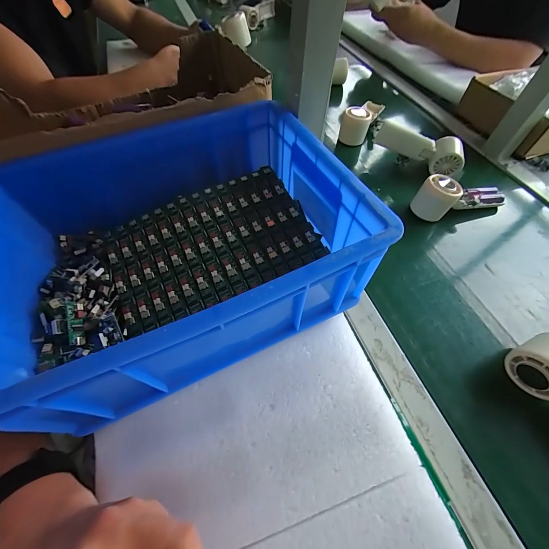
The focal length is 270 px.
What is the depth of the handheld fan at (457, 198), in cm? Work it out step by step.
Endpoints: (409, 208), (497, 188)
True span ~ 14.9 cm
Apparent span = sqrt((497 - 409)**2 + (208 - 188)**2) = 90 px
Distance from the camera = focal length * true span / apparent span = 270 * 14.9 / 90 = 44.7 cm
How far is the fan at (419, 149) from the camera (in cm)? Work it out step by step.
Endpoints: (374, 137), (465, 161)
True span ~ 17.4 cm
Apparent span = sqrt((465 - 374)**2 + (161 - 137)**2) = 94 px
Distance from the camera = focal length * true span / apparent span = 270 * 17.4 / 94 = 50.0 cm
